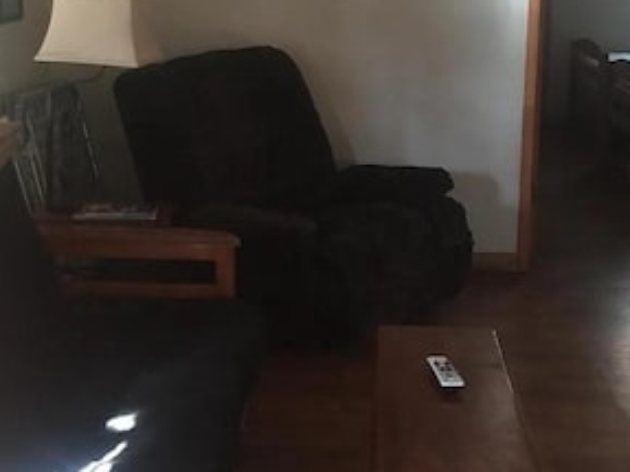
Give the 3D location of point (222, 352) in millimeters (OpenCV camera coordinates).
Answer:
(-237, 297, 2997)

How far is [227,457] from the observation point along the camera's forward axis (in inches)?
101

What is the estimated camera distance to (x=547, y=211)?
252 inches

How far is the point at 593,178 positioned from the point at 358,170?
2790mm

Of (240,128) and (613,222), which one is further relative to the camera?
(613,222)

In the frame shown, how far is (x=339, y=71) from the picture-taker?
508cm

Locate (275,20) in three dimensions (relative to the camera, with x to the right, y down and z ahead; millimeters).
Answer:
(-173, -940, 5027)

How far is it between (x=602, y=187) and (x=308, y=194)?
2.93 meters

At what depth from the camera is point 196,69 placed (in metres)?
4.43

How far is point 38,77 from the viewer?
4.67 meters

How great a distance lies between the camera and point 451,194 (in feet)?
17.0

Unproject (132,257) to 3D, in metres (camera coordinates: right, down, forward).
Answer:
(-0.54, 0.06, 3.43)

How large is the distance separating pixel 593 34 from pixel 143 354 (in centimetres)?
655

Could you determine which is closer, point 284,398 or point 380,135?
point 284,398

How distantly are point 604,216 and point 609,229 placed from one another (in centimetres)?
29

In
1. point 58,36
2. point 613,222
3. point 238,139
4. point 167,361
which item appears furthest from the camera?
point 613,222

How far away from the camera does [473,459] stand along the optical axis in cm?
230

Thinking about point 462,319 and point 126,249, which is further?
point 462,319

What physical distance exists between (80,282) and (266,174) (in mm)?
1175

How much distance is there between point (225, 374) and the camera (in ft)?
9.44

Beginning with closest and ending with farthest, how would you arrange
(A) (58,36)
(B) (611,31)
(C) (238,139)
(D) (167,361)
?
(D) (167,361)
(A) (58,36)
(C) (238,139)
(B) (611,31)

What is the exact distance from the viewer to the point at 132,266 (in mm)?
3914

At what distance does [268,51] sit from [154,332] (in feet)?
6.49
